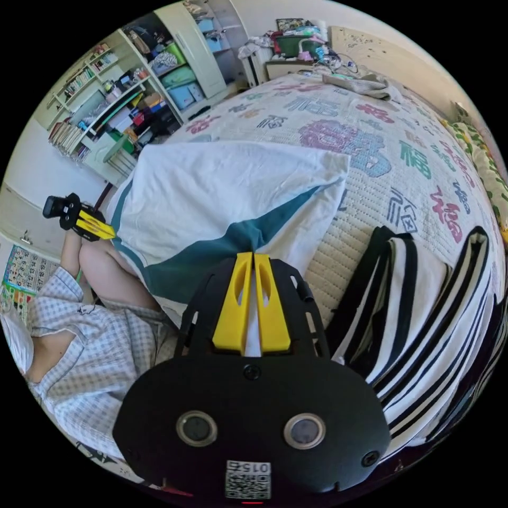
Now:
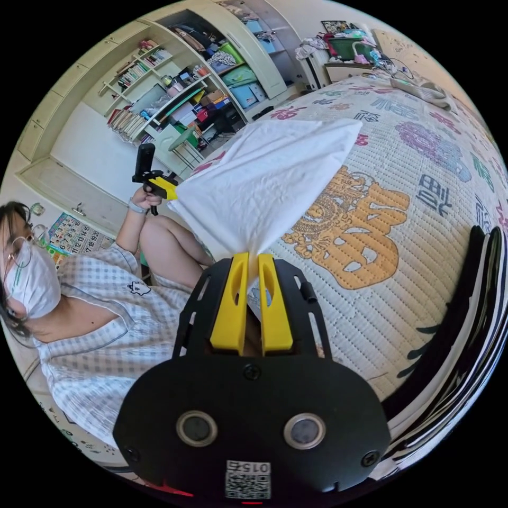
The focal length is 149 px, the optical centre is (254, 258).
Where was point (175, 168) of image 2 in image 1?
[112, 178]
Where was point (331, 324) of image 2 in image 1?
hidden
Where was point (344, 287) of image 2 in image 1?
hidden
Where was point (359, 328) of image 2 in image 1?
hidden
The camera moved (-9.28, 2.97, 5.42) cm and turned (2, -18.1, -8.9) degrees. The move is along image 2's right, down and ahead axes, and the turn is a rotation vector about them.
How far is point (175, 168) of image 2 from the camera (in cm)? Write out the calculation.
In image 1: (112, 178)
Lens distortion: too large to triangulate
Depth ≈ 157.6 cm
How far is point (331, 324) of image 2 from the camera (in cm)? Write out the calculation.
In image 1: hidden, so can't triangulate
Depth ≈ 13.7 cm
